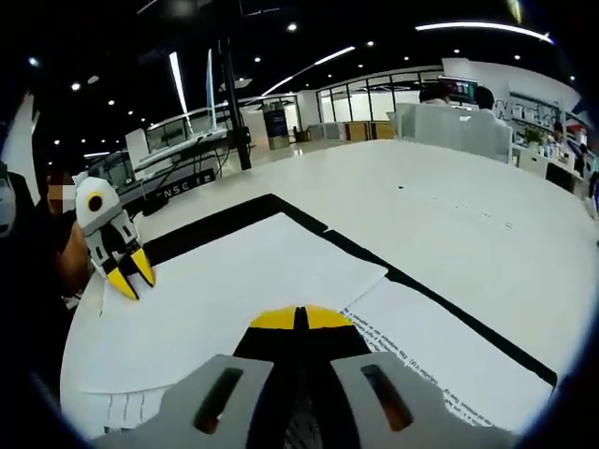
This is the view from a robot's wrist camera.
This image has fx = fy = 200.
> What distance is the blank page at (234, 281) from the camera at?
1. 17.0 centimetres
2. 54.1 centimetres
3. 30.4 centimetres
1. 17.0 centimetres
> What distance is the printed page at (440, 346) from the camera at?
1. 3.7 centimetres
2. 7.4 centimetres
2. 7.4 centimetres
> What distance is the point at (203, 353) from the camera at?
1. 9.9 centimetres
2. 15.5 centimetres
1. 9.9 centimetres
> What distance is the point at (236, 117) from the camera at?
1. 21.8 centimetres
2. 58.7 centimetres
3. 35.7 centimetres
2. 58.7 centimetres
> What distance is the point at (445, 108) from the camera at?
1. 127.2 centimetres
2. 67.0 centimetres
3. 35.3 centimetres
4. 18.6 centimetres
2. 67.0 centimetres
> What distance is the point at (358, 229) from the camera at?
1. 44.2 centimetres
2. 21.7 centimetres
2. 21.7 centimetres
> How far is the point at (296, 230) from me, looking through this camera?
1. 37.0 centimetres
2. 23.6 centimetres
2. 23.6 centimetres
